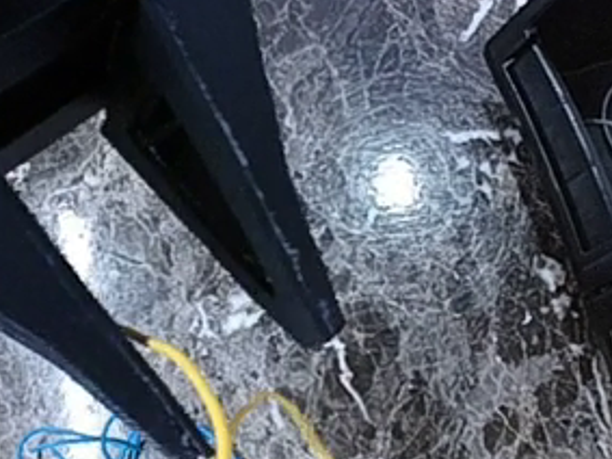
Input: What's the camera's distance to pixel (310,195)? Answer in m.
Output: 0.335 m
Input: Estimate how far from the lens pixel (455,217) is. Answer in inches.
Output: 12.7 in
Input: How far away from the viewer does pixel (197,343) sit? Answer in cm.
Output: 31.6 cm
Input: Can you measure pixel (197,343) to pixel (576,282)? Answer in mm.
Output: 160 mm
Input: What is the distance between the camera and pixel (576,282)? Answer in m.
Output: 0.281 m
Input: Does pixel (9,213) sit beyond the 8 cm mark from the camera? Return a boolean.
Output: True
